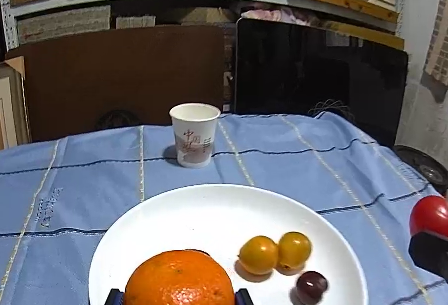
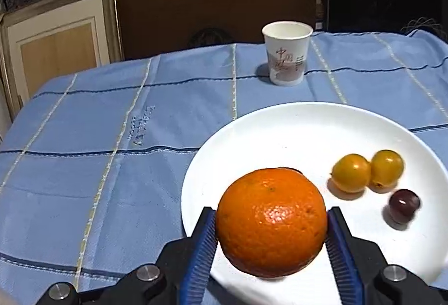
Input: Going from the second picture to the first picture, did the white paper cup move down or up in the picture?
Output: down
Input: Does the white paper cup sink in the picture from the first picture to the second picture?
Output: no
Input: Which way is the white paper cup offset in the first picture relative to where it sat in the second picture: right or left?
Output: left
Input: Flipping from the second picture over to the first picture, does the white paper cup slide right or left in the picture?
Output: left
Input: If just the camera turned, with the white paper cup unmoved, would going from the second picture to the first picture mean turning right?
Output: yes
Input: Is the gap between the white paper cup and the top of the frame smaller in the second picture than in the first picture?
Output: yes
